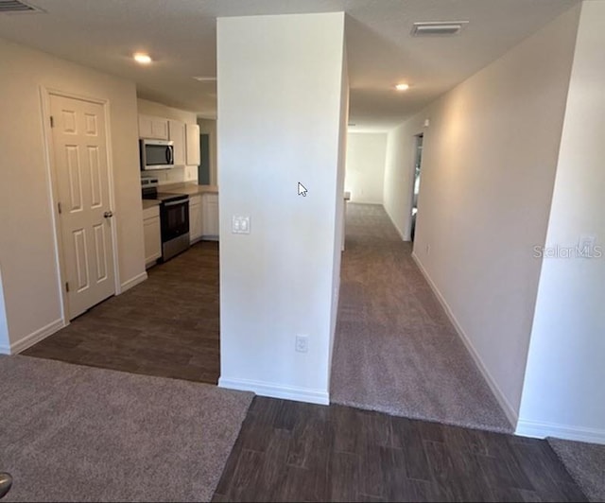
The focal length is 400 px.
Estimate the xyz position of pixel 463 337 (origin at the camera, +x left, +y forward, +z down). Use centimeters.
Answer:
(-140, 345, 74)

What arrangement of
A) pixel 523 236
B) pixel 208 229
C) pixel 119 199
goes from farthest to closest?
1. pixel 208 229
2. pixel 119 199
3. pixel 523 236

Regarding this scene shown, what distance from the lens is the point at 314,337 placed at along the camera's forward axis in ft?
8.34

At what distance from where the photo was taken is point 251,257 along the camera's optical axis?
8.28 feet

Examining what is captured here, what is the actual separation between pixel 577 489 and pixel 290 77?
2609 mm

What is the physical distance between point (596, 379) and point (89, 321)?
3897 millimetres

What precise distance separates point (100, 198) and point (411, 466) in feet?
11.8

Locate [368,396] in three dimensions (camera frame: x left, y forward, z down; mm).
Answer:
(-435, 2637, 961)

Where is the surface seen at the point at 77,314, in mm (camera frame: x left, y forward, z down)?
(2119, 3760, 593)

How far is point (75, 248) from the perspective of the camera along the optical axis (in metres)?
3.67

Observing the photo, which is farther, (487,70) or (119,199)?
(119,199)

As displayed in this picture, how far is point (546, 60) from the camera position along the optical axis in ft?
7.28

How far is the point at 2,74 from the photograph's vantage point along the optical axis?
2.80 meters

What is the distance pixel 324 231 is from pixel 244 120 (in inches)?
31.9

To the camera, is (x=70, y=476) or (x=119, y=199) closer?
(x=70, y=476)

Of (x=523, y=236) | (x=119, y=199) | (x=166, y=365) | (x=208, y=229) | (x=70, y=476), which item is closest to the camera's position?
(x=70, y=476)

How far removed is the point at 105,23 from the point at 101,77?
165 centimetres

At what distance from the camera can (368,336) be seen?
139 inches

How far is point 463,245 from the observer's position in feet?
12.0

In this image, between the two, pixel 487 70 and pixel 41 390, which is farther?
pixel 487 70

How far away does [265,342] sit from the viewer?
2.62 meters

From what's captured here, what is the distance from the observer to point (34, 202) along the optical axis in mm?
3146

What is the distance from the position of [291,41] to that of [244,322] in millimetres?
1719
